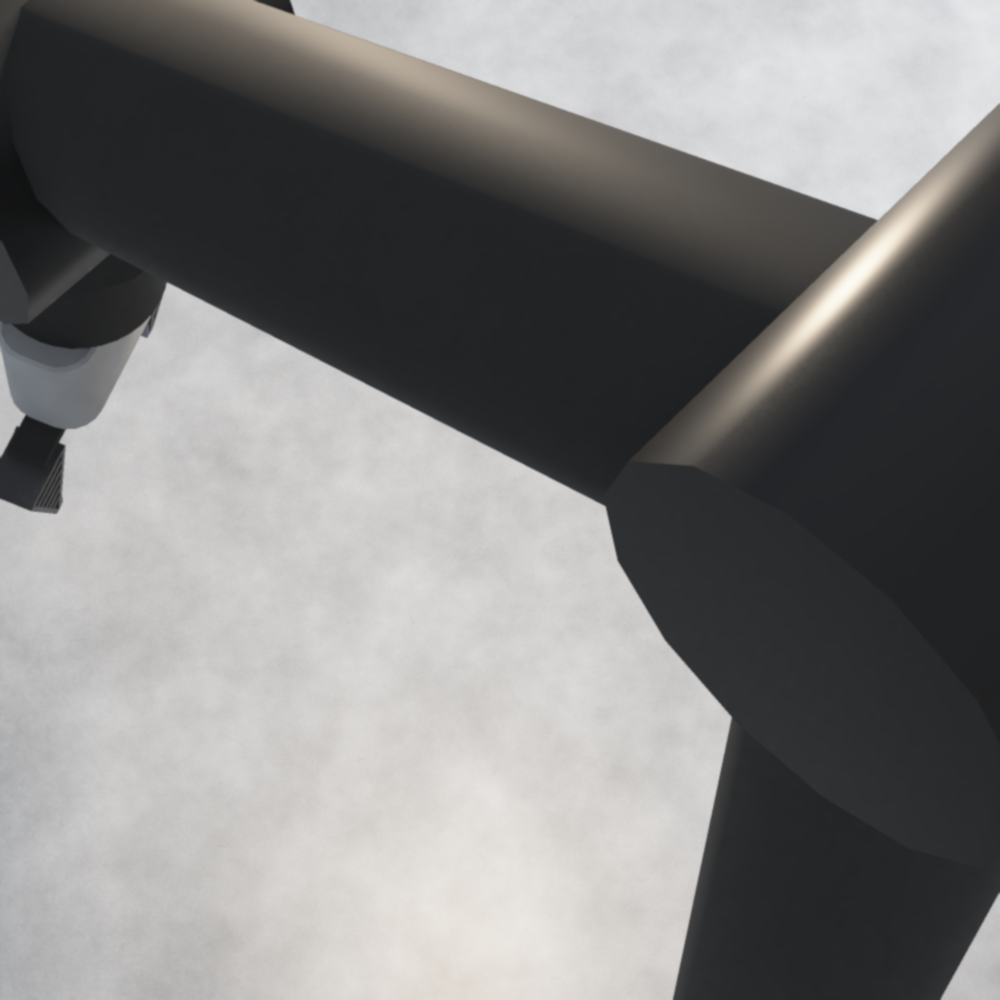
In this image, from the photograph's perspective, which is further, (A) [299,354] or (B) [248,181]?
(A) [299,354]

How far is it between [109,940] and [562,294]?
2.623ft

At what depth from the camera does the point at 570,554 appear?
1.388 m

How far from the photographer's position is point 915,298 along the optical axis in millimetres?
496

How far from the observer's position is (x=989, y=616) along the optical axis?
46.8cm

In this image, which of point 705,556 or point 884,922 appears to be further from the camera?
point 884,922

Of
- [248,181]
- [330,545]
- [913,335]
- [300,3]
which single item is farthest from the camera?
[300,3]

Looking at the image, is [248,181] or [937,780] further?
[248,181]

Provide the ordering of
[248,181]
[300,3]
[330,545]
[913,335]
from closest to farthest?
[913,335]
[248,181]
[330,545]
[300,3]

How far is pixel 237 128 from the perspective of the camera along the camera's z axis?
665 millimetres

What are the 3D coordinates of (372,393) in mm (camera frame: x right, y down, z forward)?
(-70, -58, 1431)

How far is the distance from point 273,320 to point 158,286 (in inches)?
9.69

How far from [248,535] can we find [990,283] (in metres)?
0.931

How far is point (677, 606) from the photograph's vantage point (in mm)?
541

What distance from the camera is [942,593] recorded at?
465 millimetres

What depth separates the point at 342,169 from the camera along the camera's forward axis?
2.075ft

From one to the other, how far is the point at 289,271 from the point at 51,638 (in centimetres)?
75.6

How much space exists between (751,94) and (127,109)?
0.863 meters

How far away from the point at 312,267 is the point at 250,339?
81.4 centimetres

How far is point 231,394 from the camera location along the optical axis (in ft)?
4.693

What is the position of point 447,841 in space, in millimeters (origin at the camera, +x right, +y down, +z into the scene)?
(-26, 172, 1318)

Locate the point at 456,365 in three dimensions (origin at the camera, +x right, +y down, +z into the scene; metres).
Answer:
(-0.010, -0.031, 0.601)

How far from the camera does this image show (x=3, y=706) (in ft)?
4.431
